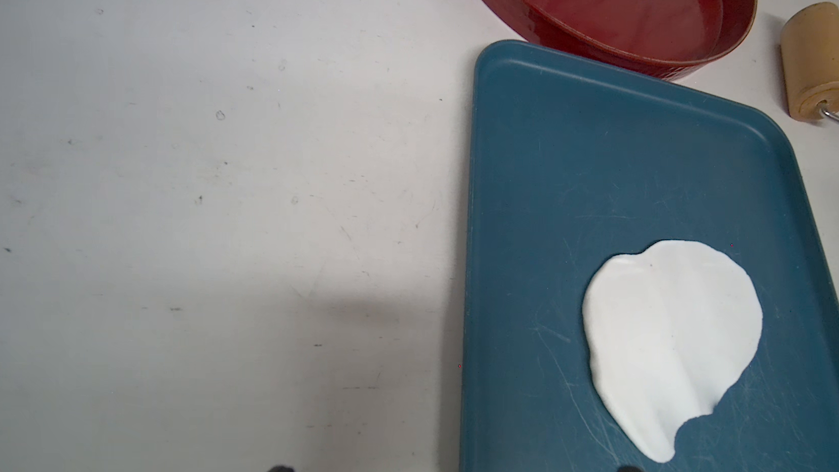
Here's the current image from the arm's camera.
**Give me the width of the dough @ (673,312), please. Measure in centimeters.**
10.0

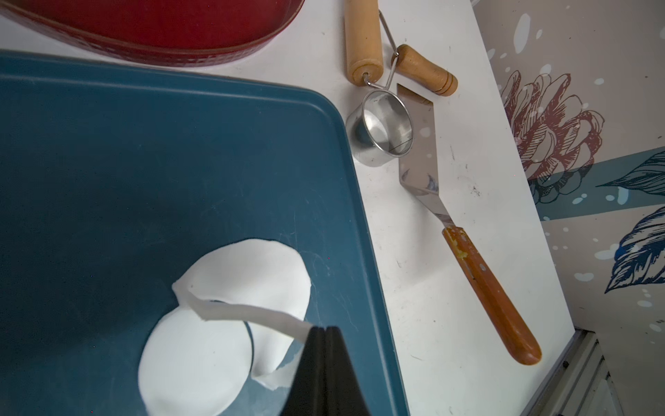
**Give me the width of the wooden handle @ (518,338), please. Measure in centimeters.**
2.3

